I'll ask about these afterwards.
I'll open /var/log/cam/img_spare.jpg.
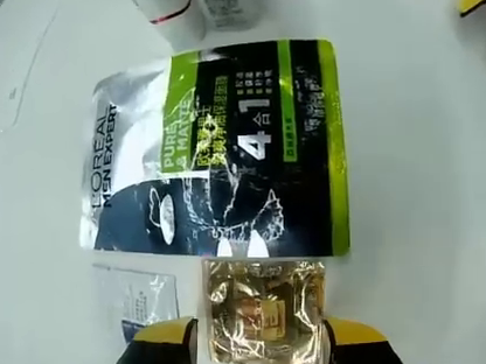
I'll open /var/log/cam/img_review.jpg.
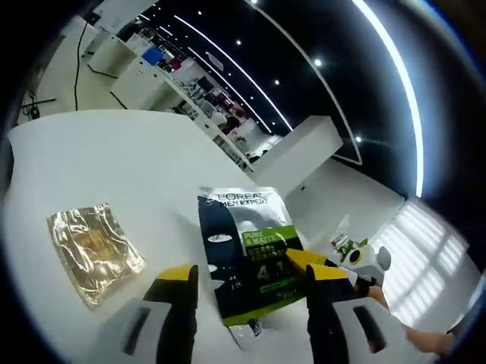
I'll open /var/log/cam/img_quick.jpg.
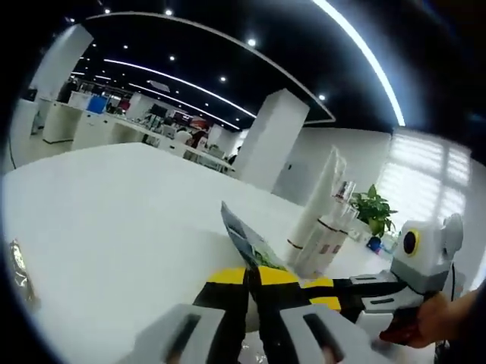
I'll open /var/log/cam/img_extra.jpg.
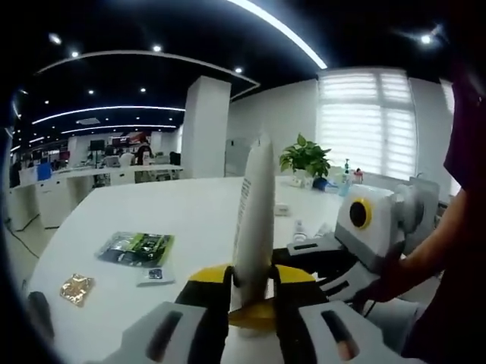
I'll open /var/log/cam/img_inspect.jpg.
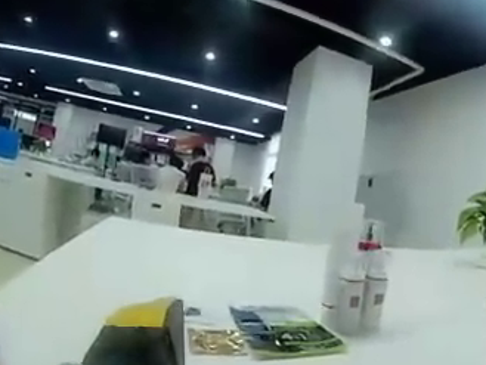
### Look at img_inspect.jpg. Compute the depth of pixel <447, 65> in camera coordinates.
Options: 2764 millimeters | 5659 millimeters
2764 millimeters

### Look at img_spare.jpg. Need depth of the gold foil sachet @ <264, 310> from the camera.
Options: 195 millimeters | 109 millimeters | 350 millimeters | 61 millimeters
109 millimeters

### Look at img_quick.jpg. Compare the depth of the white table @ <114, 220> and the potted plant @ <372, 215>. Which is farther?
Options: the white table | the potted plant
the potted plant

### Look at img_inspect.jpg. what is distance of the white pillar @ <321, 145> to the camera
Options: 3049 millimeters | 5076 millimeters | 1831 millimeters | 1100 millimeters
3049 millimeters

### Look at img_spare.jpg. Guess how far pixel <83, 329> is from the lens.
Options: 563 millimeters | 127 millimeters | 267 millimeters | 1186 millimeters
127 millimeters

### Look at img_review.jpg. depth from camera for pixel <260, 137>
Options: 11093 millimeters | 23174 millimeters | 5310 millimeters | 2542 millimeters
5310 millimeters

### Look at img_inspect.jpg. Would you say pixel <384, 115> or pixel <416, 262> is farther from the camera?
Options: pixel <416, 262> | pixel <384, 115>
pixel <384, 115>

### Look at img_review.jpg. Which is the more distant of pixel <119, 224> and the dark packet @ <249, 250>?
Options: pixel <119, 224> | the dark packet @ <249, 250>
the dark packet @ <249, 250>

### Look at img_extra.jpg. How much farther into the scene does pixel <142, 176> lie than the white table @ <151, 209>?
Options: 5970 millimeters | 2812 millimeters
2812 millimeters

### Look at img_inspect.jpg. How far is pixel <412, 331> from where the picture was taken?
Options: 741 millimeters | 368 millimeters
368 millimeters

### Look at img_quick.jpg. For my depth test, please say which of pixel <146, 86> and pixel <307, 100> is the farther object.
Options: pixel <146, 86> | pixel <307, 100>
pixel <146, 86>

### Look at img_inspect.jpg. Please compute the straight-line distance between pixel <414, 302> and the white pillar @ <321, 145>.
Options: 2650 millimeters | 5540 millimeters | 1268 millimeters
2650 millimeters

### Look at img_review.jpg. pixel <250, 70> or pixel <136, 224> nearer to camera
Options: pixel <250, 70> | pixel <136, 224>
pixel <136, 224>

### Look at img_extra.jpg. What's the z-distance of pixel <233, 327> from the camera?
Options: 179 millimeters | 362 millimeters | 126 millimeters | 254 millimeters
126 millimeters

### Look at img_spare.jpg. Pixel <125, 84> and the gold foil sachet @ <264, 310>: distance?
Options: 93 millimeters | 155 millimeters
155 millimeters

